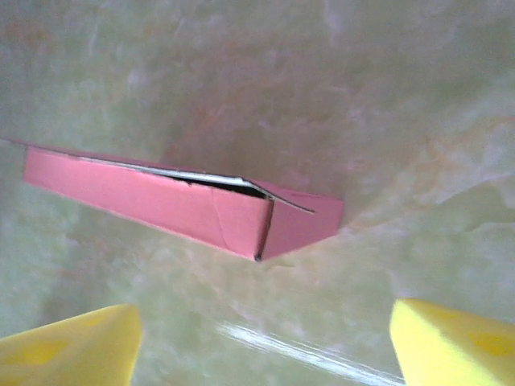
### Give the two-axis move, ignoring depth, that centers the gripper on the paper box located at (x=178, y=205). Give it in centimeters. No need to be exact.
left: 4 centimeters; up: 0 centimeters

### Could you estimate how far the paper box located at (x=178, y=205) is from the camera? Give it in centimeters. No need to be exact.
around 15 centimeters

